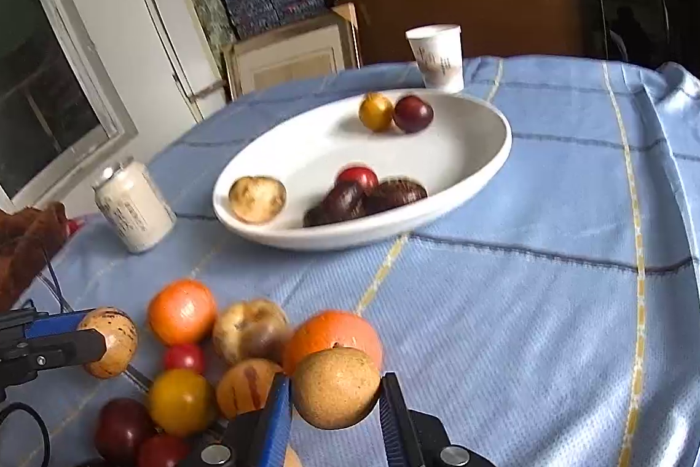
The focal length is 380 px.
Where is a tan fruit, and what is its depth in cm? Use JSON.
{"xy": [335, 384], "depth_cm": 11.2}
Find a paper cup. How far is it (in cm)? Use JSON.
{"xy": [434, 45], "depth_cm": 38.8}
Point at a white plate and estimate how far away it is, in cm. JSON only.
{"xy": [458, 153], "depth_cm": 29.9}
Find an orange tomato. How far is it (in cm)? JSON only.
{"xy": [182, 311], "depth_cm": 21.6}
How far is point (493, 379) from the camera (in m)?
0.16
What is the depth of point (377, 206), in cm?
23.7
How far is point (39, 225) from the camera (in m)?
0.64
